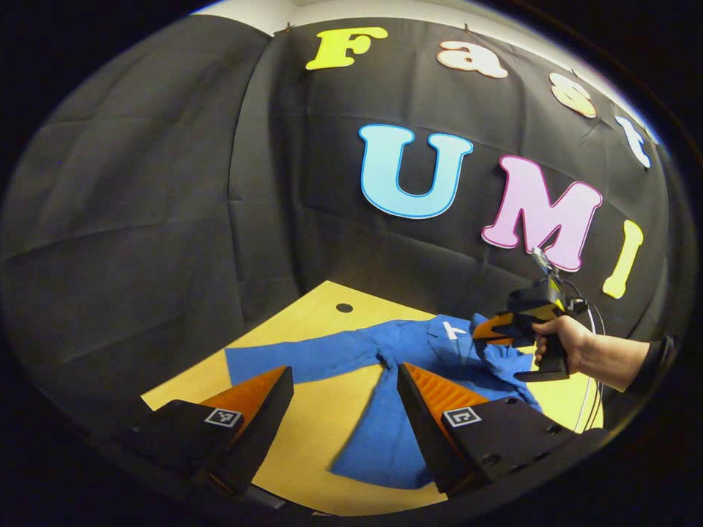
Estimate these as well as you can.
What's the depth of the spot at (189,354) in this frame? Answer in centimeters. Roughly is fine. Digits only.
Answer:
69
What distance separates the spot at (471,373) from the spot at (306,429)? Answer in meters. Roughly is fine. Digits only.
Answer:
0.45
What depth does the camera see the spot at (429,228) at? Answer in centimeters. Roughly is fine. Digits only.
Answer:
69
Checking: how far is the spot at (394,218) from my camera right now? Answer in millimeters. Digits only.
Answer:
719
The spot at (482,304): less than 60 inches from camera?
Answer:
Yes
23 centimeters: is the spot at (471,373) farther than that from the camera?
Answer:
Yes
